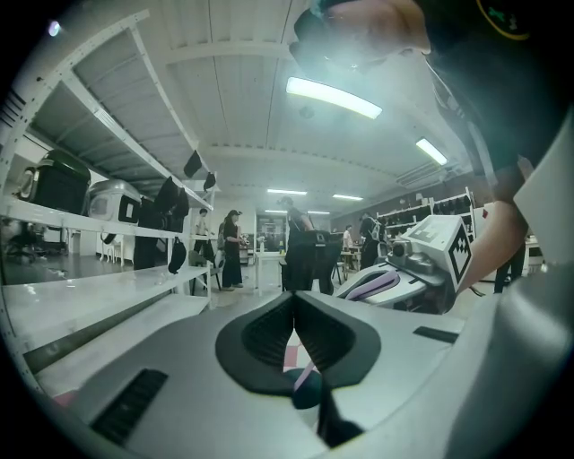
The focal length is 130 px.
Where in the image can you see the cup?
[308,391]

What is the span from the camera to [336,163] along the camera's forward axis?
2.896 metres

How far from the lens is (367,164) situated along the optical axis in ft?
9.562

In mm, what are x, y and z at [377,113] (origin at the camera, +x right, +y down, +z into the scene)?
(1084, -1409, 1188)

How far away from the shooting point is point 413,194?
3085mm

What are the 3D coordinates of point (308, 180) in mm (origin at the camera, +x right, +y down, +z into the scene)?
(601, -1407, 3868)

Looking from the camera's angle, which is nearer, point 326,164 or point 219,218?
point 326,164

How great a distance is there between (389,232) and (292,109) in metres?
4.451

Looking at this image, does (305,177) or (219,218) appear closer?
(305,177)

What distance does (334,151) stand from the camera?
2559 millimetres

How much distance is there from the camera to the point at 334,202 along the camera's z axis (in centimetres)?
481.2

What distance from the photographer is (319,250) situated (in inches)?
49.69

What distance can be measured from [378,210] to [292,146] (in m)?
3.704

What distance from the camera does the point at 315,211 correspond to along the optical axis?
4.716 metres

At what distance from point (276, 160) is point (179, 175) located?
1864 mm

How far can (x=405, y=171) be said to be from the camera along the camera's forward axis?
290.0 cm

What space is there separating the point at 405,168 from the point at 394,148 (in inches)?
44.05

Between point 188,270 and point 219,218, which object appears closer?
point 188,270
